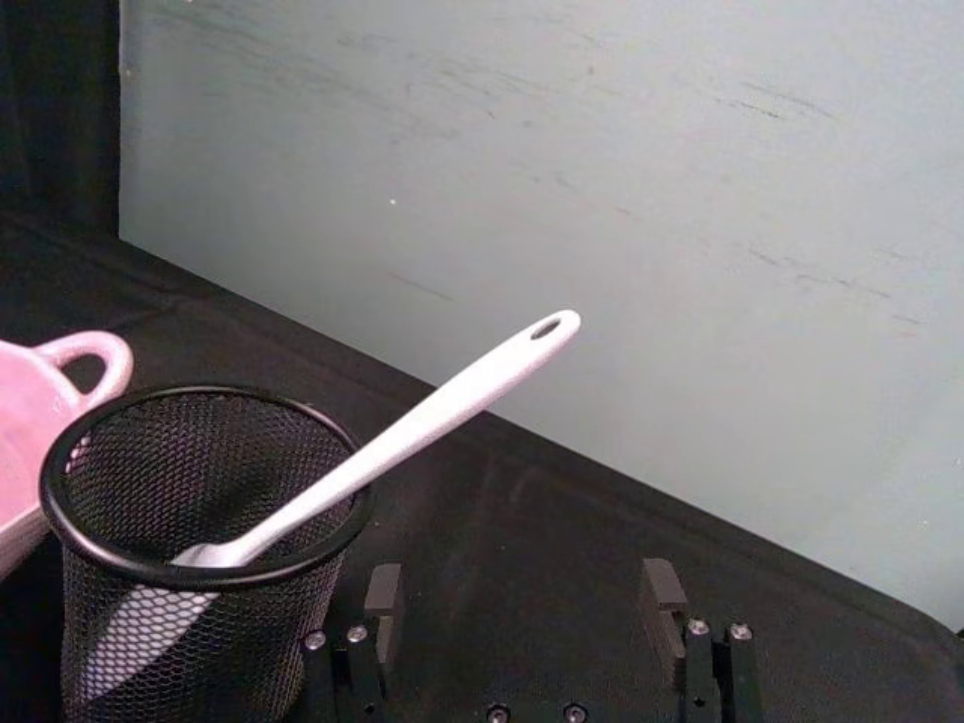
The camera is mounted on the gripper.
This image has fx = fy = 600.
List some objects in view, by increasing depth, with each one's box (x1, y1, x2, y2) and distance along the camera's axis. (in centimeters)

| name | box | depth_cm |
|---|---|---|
| white spatula | [81, 310, 580, 699] | 15.0 |
| black mesh pen holder | [41, 386, 372, 723] | 19.7 |

